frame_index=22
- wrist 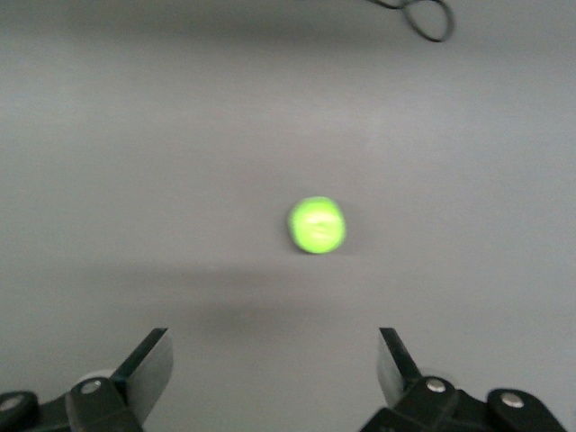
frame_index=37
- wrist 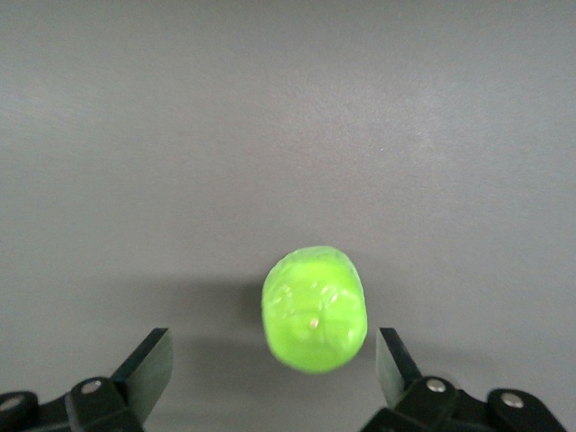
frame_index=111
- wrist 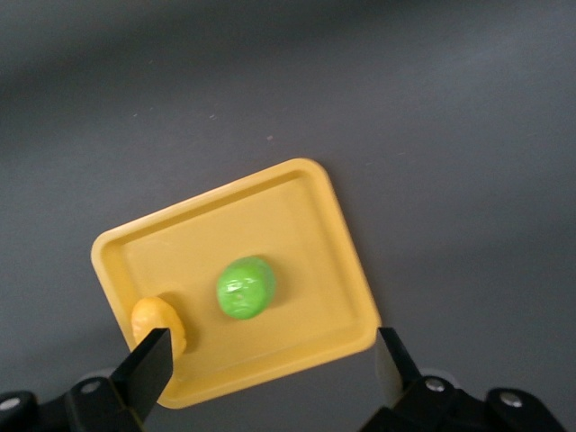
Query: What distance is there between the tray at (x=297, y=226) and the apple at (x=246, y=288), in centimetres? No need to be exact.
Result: 11 cm
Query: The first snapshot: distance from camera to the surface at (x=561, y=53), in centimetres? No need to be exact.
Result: 48 cm
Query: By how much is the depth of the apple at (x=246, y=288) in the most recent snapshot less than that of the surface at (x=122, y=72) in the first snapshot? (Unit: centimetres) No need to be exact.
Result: 7 cm
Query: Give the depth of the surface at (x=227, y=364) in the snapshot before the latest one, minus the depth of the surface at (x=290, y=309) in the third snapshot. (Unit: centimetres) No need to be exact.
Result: -21 cm
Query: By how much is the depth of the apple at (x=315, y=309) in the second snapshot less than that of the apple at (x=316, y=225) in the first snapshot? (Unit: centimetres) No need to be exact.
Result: 25 cm
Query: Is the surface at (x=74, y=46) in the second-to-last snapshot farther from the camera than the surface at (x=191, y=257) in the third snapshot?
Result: no
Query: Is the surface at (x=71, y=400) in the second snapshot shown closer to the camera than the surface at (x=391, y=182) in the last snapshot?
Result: yes
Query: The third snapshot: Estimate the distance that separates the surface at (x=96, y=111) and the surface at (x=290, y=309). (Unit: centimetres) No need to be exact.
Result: 36 cm
